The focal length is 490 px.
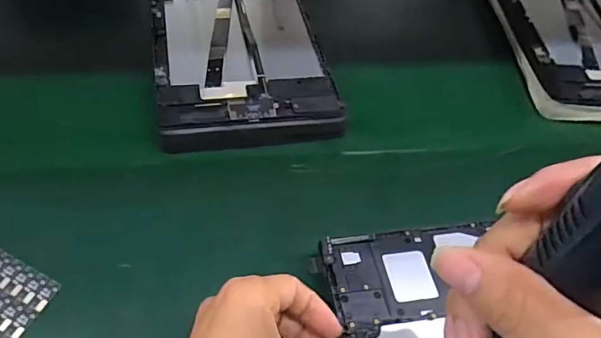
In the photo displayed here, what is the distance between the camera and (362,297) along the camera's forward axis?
0.303 meters

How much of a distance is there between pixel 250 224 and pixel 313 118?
10.3cm

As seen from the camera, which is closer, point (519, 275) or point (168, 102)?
point (519, 275)

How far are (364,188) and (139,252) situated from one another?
17.2 cm

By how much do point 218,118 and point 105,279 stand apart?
0.482ft

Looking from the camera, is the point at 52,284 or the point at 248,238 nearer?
the point at 52,284

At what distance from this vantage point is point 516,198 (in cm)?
17.9

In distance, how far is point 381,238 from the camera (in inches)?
12.92

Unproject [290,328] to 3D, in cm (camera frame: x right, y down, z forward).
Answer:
(-0.6, 9.3, 28.8)

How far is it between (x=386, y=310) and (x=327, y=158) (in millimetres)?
138

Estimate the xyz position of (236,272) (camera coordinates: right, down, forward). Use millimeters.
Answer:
(-44, 71, 337)

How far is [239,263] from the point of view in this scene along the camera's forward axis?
341mm

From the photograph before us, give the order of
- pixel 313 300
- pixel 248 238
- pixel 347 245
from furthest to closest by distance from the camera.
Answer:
pixel 248 238, pixel 347 245, pixel 313 300

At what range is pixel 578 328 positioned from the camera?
0.527 feet

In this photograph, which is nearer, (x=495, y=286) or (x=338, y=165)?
(x=495, y=286)

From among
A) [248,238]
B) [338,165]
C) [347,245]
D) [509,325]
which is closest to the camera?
[509,325]

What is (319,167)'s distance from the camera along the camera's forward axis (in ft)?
1.286

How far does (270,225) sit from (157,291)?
0.094 metres

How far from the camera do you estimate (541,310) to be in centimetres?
16.4

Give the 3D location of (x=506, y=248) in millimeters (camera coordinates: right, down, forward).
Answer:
(74, 29, 187)

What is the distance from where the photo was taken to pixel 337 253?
0.316 m

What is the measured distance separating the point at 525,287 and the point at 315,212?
212 millimetres

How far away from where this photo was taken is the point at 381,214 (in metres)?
0.370
